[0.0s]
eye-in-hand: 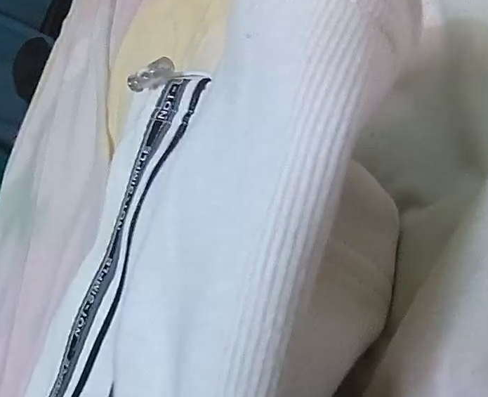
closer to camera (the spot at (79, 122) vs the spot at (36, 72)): the spot at (79, 122)
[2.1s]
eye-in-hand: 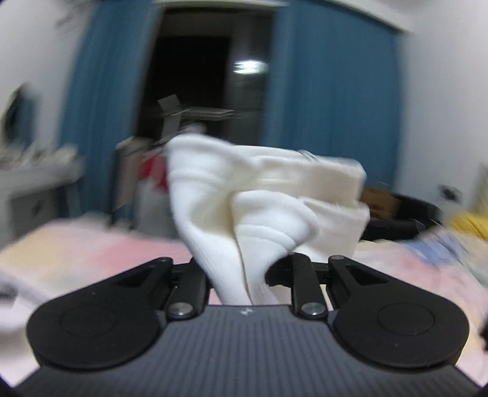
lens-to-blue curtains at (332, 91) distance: 65.3 in
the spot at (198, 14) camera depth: 68.5 in
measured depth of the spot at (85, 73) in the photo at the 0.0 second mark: 19.7 in
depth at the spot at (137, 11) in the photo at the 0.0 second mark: 17.3 in
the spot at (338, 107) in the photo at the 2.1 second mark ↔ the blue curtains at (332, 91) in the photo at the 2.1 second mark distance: 5.3 in
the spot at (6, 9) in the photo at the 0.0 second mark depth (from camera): 60.9 in
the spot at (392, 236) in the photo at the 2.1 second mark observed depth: 41.5 in
